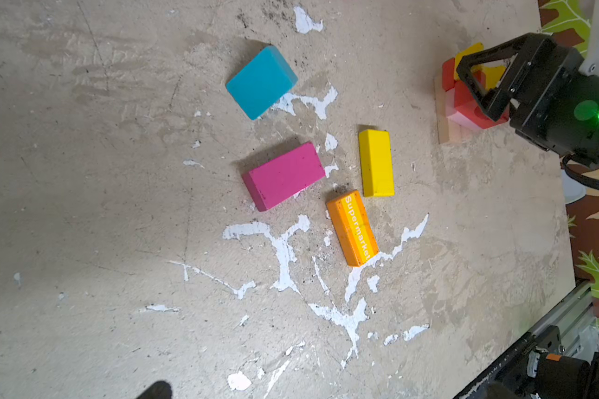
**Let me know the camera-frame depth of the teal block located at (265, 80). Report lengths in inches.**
roughly 8.8 inches

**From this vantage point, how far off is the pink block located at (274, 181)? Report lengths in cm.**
roughly 22.8 centimetres

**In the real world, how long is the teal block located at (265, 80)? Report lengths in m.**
roughly 0.045 metres

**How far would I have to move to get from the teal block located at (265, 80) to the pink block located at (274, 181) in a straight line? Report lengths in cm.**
roughly 6.7 centimetres

